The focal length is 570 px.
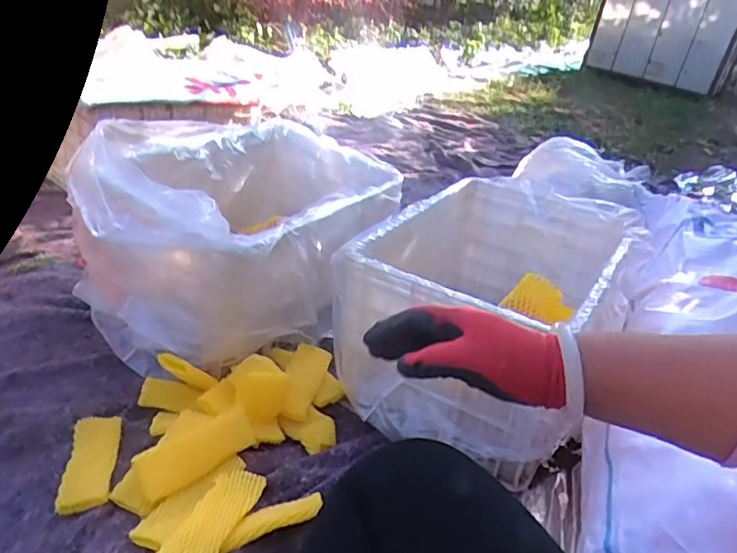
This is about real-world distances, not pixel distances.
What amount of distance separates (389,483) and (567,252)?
77.5 centimetres

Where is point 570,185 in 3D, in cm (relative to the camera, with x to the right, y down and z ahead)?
(71.6, -32.4, 203.9)

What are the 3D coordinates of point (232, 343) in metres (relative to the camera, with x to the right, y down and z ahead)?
(-0.213, 0.104, 0.899)

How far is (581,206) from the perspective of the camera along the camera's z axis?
3.763 feet

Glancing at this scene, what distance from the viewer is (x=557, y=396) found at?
17.87 inches

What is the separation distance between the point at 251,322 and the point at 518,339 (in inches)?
20.65

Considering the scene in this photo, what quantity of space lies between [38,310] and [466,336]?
90.7cm

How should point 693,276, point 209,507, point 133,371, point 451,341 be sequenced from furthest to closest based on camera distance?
1. point 693,276
2. point 133,371
3. point 209,507
4. point 451,341

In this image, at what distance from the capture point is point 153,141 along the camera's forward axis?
109.0 centimetres

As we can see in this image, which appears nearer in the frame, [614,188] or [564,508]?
[564,508]

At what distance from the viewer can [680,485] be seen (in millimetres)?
598

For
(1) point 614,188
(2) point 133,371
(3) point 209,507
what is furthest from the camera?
(1) point 614,188

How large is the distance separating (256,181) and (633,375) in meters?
1.01

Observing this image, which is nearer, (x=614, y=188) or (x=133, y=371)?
(x=133, y=371)

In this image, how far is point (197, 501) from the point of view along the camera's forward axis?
710 mm

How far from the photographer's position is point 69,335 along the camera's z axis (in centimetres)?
104.1

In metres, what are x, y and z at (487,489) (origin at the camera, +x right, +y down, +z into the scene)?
(0.120, 0.214, 0.577)

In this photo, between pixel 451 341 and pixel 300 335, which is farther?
pixel 300 335

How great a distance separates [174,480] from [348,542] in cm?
28.8

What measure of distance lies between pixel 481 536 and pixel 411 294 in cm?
33.7

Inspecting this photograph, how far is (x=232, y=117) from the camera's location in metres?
1.62

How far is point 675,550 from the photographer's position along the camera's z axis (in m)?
0.57

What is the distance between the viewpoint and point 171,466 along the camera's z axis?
2.353 ft
